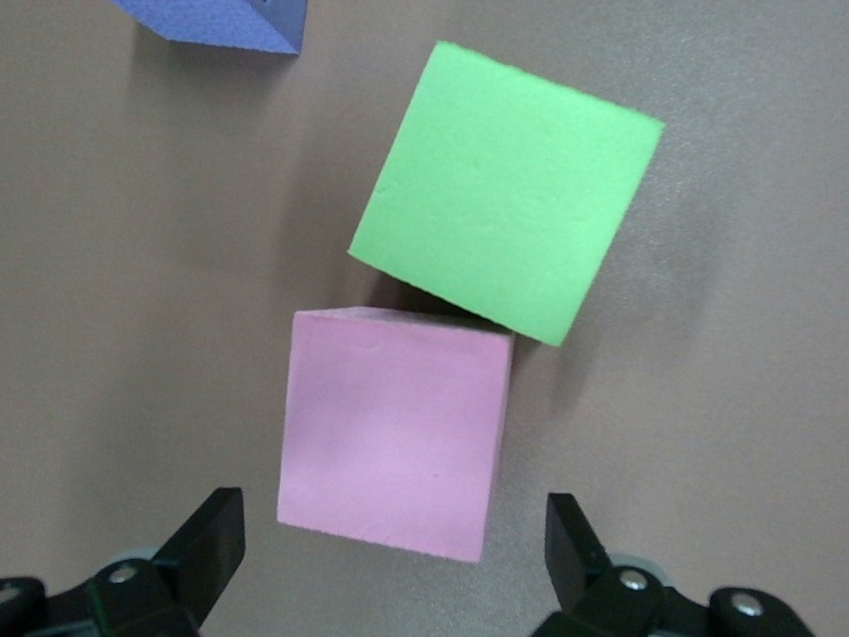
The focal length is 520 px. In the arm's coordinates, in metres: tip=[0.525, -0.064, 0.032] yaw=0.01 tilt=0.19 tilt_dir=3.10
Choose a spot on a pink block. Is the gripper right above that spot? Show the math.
Pink block: pixel (395, 431)
Spot straight below the gripper: (396, 518)
Offset right in the picture ≈ 0.005 m
Offset up in the picture ≈ 0.034 m
Picture right, in the arm's axes = (cos(yaw), sin(yaw)) = (cos(0.01), sin(0.01)) = (1.000, 0.010)
Picture up, in the arm's axes = (-sin(yaw), cos(yaw)) = (-0.010, 1.000)
Move = offset right × picture right + offset up × picture up = 0.005 × (1.000, 0.010) + 0.034 × (-0.010, 1.000) = (0.005, 0.034) m
New position = tip + move = (0.525, -0.064) + (0.005, 0.034) = (0.530, -0.030) m
Length of the move = √(0.005² + 0.034²) = 0.034 m
Lined up (within 0.02 m)? 0.034 ≥ 0.02, so no
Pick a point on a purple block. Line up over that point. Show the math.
Purple block: pixel (218, 20)
Spot straight below the gripper: (396, 518)
Offset right in the picture ≈ -0.063 m
Offset up in the picture ≈ 0.168 m
Picture right, in the arm's axes = (cos(yaw), sin(yaw)) = (cos(0.01), sin(0.01)) = (1.000, 0.010)
Picture up, in the arm's axes = (-sin(yaw), cos(yaw)) = (-0.010, 1.000)
Move = offset right × picture right + offset up × picture up = -0.063 × (1.000, 0.010) + 0.168 × (-0.010, 1.000) = (-0.065, 0.167) m
New position = tip + move = (0.525, -0.064) + (-0.065, 0.167) = (0.460, 0.103) m
Length of the move = √((-0.065)² + 0.167²) = 0.179 m
Lined up before moving (within 0.02 m)? 0.179 ≥ 0.02, so no
